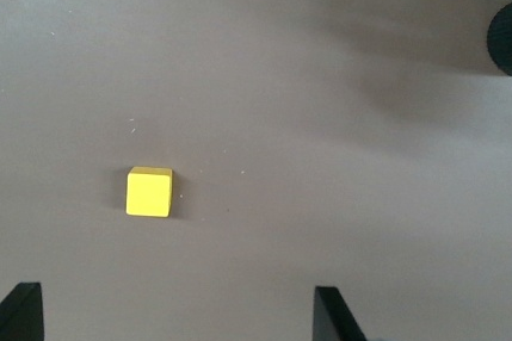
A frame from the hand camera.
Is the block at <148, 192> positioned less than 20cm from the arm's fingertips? No
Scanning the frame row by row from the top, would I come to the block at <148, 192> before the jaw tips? Yes
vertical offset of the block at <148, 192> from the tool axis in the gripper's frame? 5.7cm down
